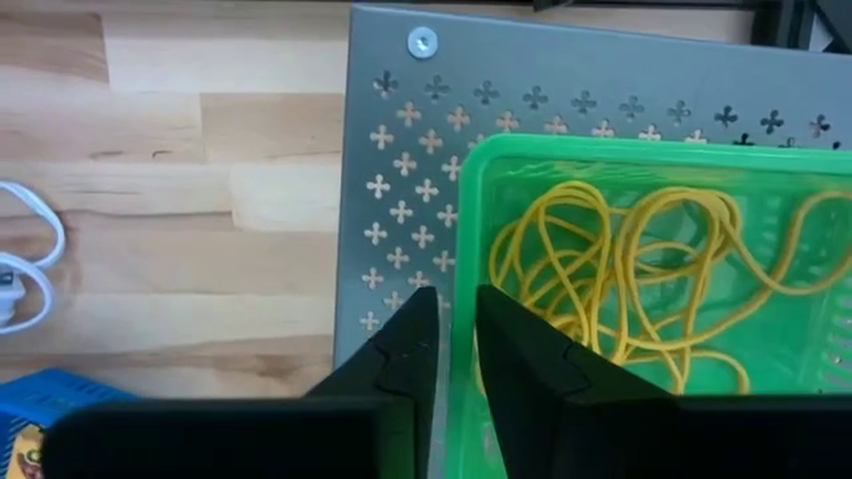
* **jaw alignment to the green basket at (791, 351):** Right: 0.12 metres, down: 0.03 metres
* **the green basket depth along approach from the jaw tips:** 0.03 metres
